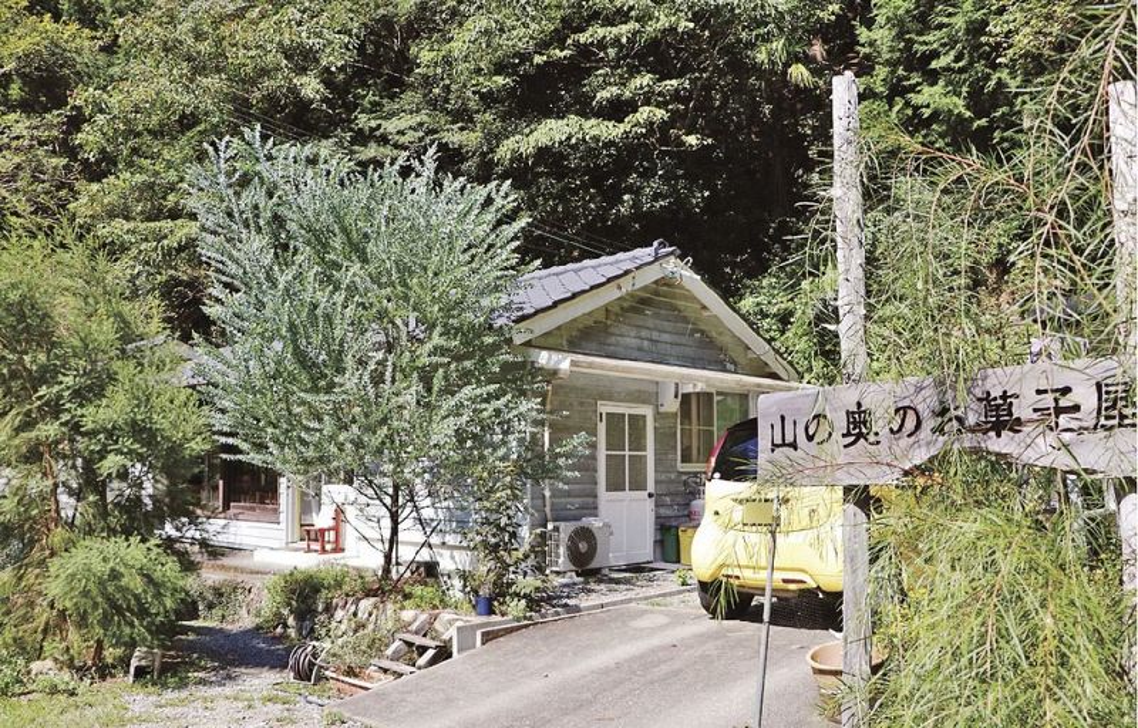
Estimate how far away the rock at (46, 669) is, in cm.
854.7
